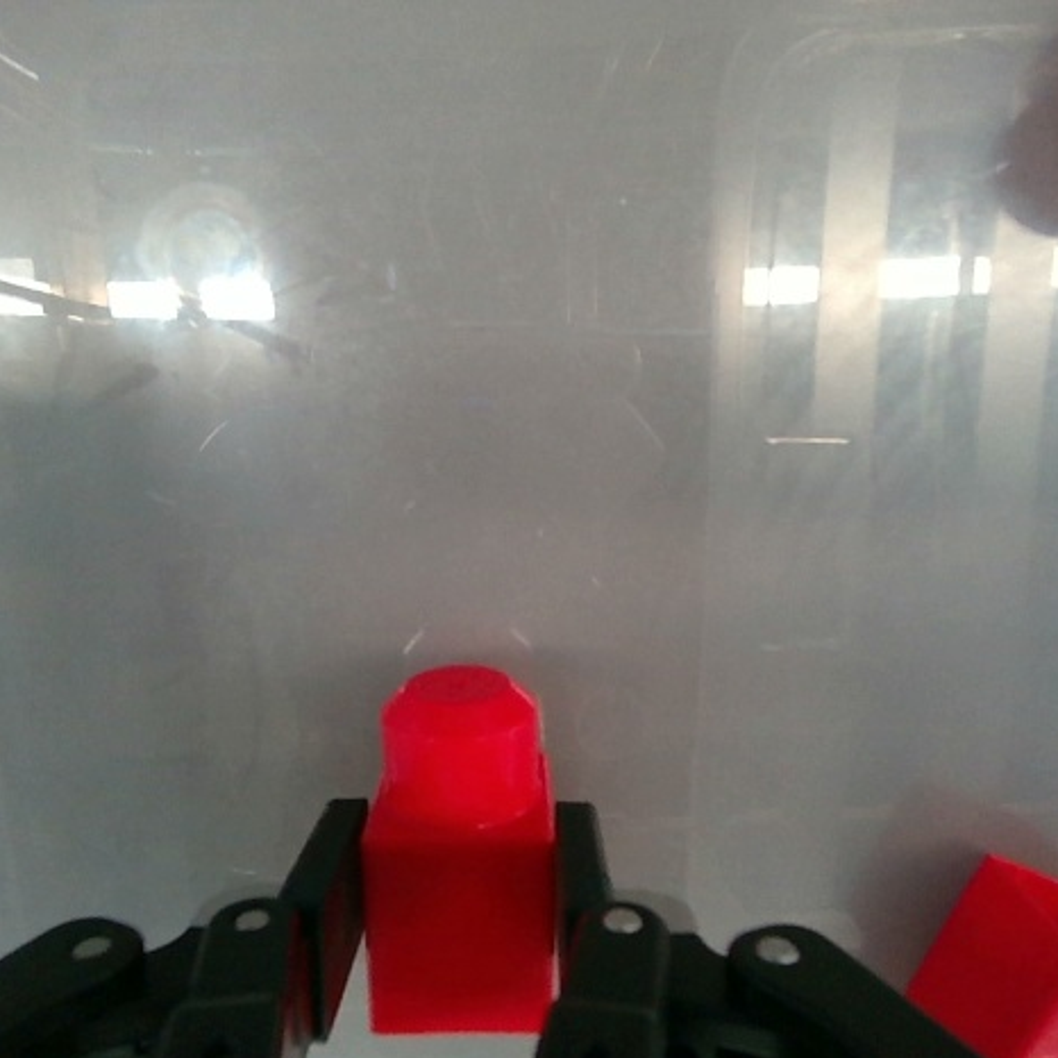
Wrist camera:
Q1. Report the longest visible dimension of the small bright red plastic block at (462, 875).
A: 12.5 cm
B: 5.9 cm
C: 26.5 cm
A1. B

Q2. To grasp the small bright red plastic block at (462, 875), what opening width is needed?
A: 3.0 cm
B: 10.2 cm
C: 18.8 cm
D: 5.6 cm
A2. A

